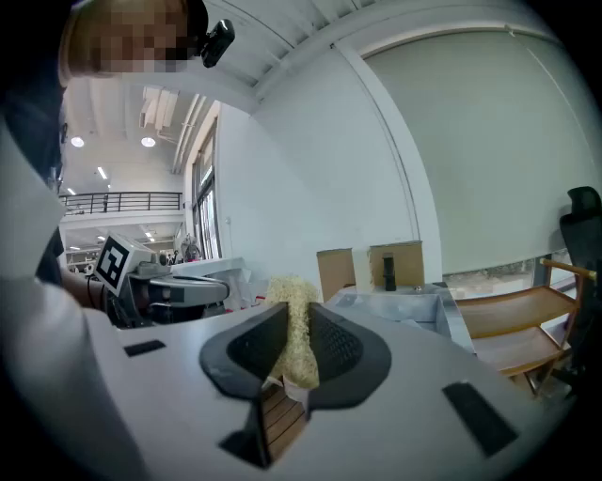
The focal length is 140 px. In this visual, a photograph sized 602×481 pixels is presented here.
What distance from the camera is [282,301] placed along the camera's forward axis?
0.346 ft

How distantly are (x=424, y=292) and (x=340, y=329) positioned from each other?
65.0cm

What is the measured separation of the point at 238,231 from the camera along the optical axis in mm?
1659

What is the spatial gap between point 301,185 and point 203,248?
4.058m

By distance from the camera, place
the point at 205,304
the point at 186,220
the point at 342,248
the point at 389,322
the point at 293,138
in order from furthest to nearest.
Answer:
1. the point at 186,220
2. the point at 293,138
3. the point at 342,248
4. the point at 205,304
5. the point at 389,322

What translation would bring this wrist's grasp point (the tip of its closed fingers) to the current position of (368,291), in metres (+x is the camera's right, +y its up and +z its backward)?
(0.318, -0.207, -0.487)

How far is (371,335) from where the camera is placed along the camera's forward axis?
56 millimetres

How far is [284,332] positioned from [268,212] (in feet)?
4.051

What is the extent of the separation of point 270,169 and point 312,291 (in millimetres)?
1320

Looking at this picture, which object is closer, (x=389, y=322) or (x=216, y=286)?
(x=389, y=322)

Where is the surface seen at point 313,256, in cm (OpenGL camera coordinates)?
(9.0, -15.1, -98.5)

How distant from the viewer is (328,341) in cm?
7.6

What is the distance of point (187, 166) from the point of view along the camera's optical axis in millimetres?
4404

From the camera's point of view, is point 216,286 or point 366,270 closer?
point 216,286

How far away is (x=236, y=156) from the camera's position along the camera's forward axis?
1633mm

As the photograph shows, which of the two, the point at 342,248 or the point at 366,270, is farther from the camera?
the point at 342,248

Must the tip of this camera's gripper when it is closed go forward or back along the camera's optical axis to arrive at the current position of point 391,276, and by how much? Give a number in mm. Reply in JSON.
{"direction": "forward", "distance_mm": 379}

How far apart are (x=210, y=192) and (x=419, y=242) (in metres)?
3.941

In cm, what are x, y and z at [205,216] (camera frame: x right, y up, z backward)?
(-259.3, 51.5, -342.5)

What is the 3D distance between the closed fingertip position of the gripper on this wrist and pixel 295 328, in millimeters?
21

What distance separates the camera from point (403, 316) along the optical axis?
488mm

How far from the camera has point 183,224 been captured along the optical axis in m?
4.635

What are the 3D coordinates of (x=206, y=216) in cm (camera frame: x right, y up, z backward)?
(-252.0, 50.6, -337.0)

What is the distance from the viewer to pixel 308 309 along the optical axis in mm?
100

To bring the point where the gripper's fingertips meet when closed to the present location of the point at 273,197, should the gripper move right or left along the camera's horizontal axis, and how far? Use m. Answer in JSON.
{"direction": "left", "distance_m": 0.237}

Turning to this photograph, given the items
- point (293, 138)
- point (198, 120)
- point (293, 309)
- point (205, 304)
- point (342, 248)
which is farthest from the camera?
point (198, 120)

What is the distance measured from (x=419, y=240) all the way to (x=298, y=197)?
810mm
